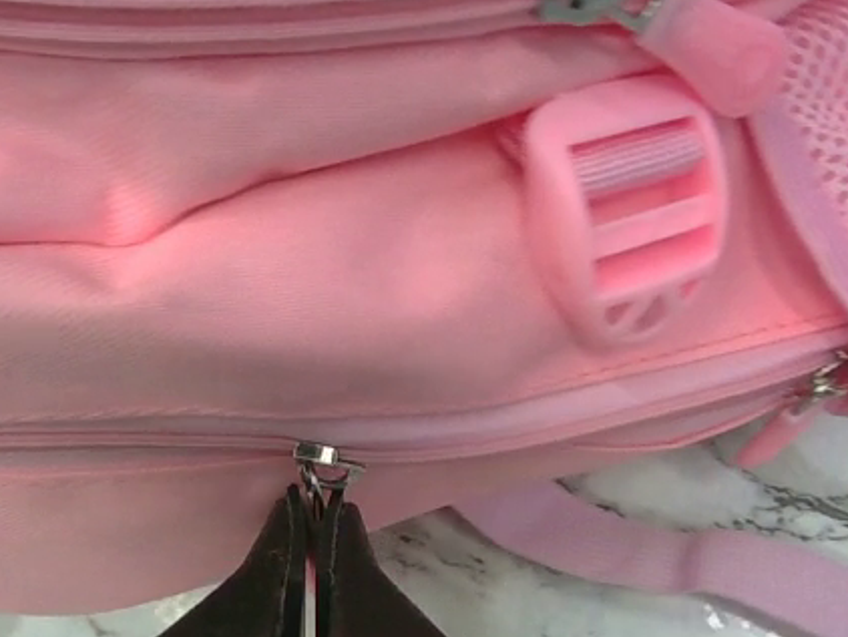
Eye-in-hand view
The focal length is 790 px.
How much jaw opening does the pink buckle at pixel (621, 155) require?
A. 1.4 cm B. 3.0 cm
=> B
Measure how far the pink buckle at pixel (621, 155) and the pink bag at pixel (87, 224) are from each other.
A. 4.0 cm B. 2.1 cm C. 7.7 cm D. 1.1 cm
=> C
